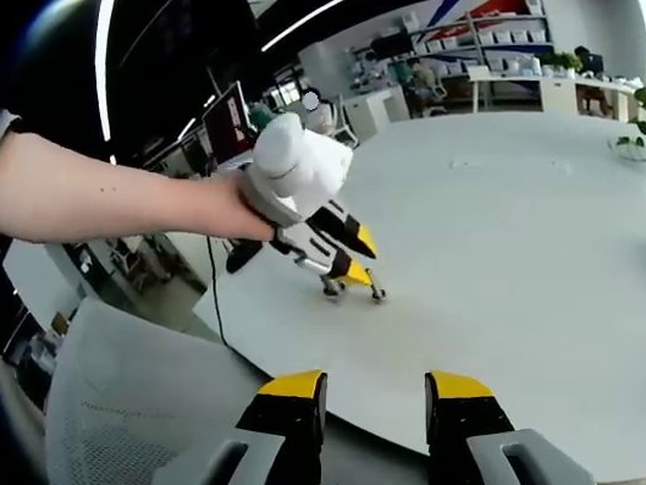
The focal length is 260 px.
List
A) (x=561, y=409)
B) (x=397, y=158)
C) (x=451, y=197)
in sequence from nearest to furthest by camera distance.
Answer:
(x=561, y=409), (x=451, y=197), (x=397, y=158)

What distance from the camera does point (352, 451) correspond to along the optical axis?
0.618 feet

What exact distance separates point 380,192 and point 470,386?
54.4cm

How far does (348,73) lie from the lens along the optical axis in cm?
398.9

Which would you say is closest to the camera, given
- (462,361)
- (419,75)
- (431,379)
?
(431,379)

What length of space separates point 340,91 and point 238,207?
15.792 feet

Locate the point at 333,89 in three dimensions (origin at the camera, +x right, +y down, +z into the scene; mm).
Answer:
(105, -2795, 4155)

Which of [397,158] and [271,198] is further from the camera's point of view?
[397,158]

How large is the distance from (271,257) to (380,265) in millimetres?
273

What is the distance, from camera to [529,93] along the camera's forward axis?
271.6 cm

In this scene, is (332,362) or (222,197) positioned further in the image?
(332,362)

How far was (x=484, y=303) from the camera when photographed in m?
0.250

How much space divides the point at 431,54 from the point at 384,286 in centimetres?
538.4

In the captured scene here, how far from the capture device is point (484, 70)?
6.051ft

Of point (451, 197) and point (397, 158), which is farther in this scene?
point (397, 158)

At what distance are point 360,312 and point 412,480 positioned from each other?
221mm

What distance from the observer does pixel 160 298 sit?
280.6cm

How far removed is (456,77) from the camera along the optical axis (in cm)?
337.2

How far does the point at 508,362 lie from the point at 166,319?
2.872m

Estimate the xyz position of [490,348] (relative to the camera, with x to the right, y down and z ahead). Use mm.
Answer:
(167, 107, 206)

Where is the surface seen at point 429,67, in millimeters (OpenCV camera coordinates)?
(1682, -3093, 3471)

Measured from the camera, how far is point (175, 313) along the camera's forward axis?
2.292 meters

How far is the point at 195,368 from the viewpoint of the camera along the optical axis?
11.16 inches
